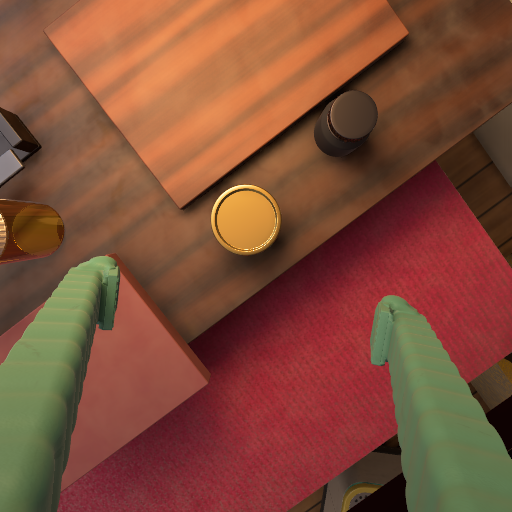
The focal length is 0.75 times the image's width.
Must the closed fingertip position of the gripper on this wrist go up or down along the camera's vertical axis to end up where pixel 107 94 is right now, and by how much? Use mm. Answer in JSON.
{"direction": "up", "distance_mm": 228}

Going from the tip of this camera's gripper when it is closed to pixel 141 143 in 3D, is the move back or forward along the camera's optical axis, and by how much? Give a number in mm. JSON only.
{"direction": "forward", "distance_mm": 164}

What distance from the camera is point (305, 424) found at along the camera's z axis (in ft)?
2.14

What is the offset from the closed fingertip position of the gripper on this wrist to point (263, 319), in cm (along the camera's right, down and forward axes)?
(1.9, 6.5, 33.6)

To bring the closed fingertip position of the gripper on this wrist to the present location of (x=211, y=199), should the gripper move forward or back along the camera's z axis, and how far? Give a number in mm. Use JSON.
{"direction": "forward", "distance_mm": 190}

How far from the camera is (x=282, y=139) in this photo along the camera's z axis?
485 mm

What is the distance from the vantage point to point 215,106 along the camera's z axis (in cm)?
46.2

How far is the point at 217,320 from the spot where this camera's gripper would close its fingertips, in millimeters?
212

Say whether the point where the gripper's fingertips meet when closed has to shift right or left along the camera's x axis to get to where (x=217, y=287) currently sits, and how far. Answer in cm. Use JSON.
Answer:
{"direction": "left", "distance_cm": 4.2}

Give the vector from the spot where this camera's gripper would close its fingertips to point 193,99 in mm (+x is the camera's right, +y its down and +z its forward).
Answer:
(-67, -223, 160)

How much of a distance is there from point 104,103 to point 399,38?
35.3 cm

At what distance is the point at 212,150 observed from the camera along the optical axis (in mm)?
466

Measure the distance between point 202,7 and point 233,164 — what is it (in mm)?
182

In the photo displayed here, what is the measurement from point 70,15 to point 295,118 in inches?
11.24

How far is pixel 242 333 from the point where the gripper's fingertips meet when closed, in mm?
349

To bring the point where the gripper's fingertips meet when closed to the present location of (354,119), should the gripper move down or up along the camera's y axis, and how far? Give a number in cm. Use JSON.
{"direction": "up", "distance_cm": 17.8}

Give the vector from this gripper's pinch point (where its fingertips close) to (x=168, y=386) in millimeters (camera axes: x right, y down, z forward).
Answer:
(-100, 122, 179)

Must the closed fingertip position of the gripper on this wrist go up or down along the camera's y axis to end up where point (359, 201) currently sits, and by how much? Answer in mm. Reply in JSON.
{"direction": "up", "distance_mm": 107}

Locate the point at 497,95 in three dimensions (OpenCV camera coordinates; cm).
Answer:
(29.7, -19.7, 48.1)

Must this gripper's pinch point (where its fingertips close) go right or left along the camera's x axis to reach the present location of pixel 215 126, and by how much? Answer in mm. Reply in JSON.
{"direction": "left", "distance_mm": 41}
